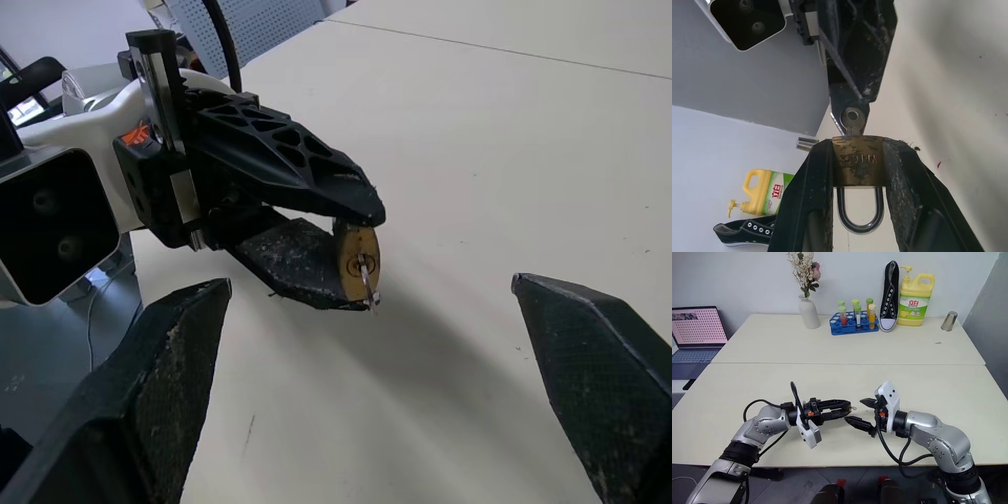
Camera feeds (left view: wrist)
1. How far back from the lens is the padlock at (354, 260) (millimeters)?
116 millimeters
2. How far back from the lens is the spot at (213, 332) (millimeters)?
91 millimeters
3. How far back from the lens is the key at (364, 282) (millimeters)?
122 millimeters
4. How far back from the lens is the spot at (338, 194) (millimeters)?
108 millimeters
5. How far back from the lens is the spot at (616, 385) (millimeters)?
65 millimeters
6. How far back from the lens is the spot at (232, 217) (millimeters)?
163 millimeters
